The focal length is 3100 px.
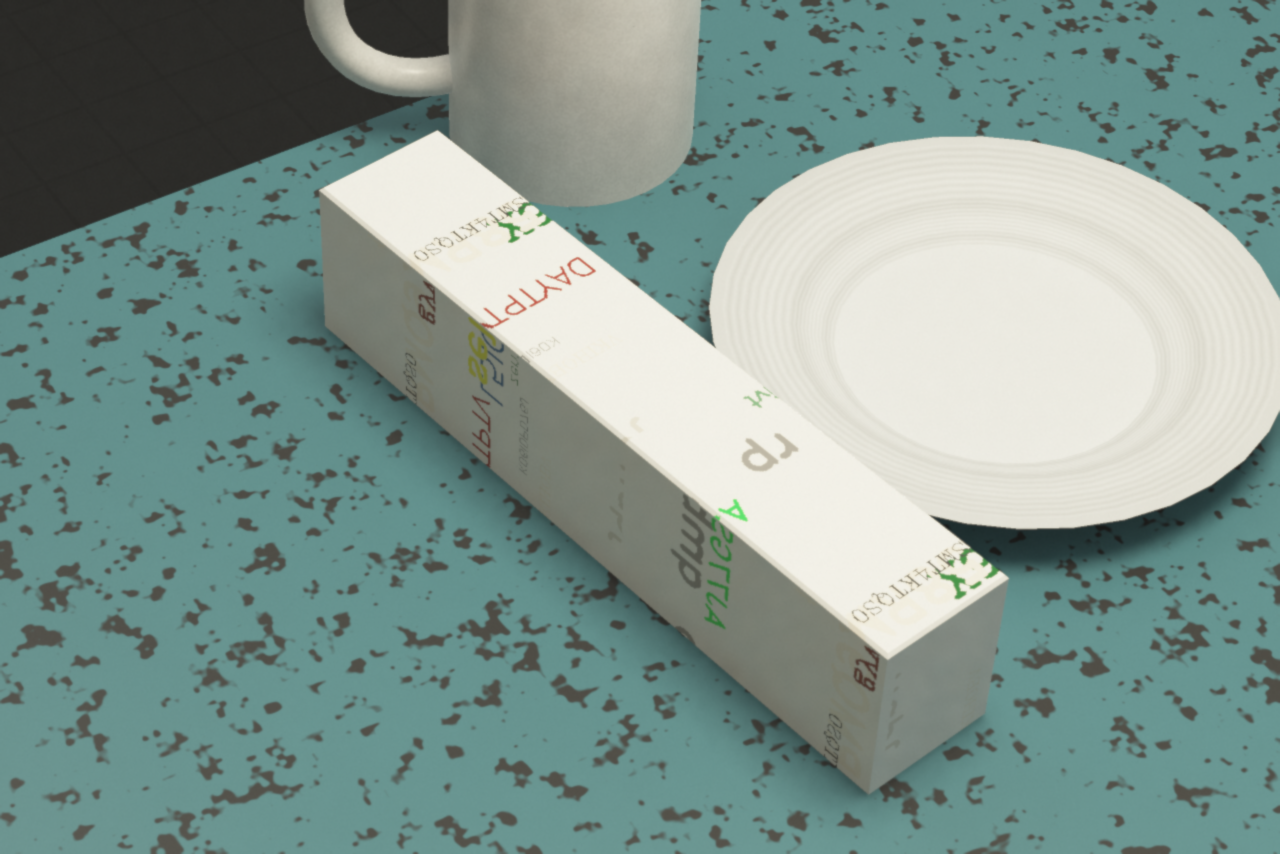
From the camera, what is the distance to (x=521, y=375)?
0.700m

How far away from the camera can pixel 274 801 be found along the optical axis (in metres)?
0.659

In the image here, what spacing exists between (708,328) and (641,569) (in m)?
0.094

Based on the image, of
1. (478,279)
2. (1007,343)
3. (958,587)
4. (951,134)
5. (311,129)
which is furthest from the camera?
(311,129)

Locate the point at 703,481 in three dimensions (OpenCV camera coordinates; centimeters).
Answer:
(1.4, 1.2, 66.9)

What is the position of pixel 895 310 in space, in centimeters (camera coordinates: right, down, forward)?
(6.4, -2.9, 77.3)

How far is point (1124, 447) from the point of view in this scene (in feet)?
2.413

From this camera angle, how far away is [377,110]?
197.2 centimetres

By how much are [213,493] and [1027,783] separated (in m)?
0.201

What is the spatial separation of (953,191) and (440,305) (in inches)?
6.08

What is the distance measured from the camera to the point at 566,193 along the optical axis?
0.800 metres

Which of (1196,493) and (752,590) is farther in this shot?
(1196,493)

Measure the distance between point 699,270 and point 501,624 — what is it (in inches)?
5.16

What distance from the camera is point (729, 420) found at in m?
0.683

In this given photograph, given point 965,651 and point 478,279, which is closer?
point 965,651

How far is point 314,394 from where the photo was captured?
0.749 m

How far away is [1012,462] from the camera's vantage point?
73.6 cm
